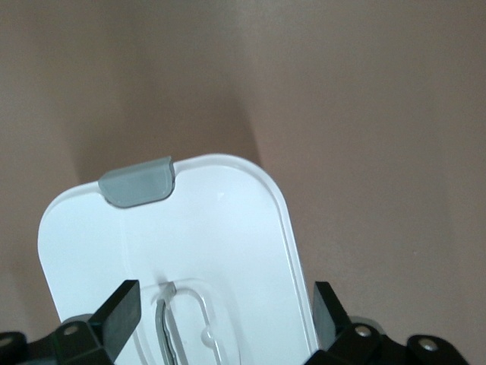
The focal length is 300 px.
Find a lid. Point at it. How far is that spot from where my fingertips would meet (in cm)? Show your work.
Where the fingertips would meet: at (226, 297), depth ≈ 16.4 cm
Lid: at (209, 251), depth ≈ 25.7 cm
Forward = object depth - fingertip depth = 25.7 - 16.4 = 9.3 cm
Right of the fingertips ≈ -2.1 cm
Down from the fingertips ≈ -0.5 cm
Distance = √(forward² + right² + down²) = √(9.3² + (-2.1)² + (-0.5)²) = 9.5 cm
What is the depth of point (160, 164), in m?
0.243
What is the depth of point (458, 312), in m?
0.406
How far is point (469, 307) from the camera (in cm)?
40.3
